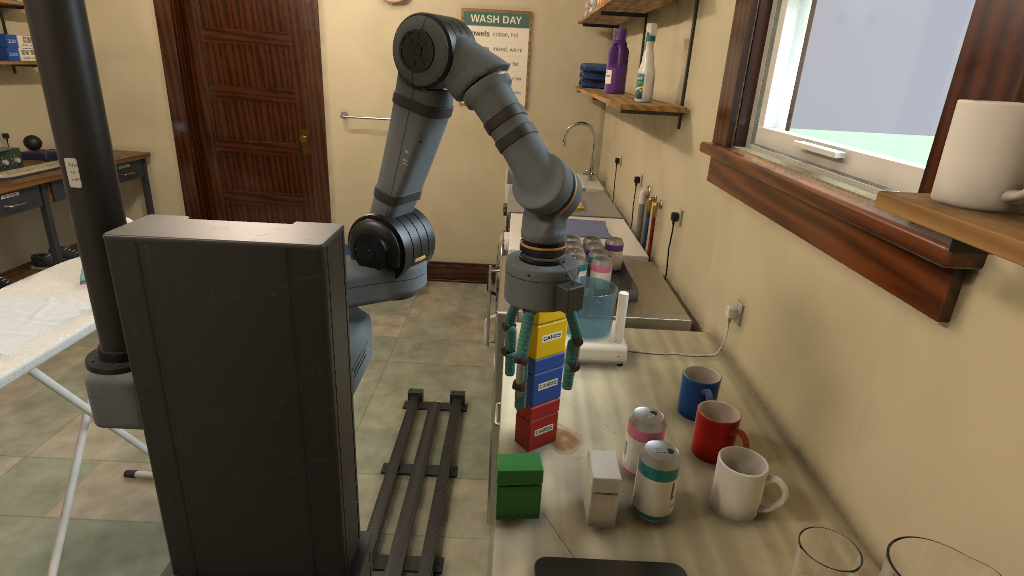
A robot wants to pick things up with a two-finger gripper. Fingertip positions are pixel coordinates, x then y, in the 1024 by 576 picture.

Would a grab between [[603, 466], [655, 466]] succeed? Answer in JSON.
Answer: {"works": false, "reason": "finger_hits_object"}

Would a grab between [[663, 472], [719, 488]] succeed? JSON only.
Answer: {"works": false, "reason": "finger_hits_object"}

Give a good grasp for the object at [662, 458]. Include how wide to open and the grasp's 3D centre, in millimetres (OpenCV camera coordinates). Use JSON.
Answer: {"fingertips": [[631, 461], [685, 474]], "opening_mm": 85, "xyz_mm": [235, 289, 939]}

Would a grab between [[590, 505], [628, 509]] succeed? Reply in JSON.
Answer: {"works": false, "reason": "misses"}

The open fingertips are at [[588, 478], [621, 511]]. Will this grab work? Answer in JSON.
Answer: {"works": false, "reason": "finger_hits_object"}

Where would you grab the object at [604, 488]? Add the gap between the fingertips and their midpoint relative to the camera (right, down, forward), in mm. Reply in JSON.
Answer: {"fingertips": [[579, 477], [623, 482]], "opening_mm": 70, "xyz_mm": [144, 309, 940]}

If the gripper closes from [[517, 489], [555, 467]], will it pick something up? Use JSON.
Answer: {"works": false, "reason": "slips"}

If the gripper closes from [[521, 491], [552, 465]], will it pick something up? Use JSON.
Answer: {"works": false, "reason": "slips"}

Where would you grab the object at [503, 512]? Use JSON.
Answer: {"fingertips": [[490, 482], [546, 481]]}

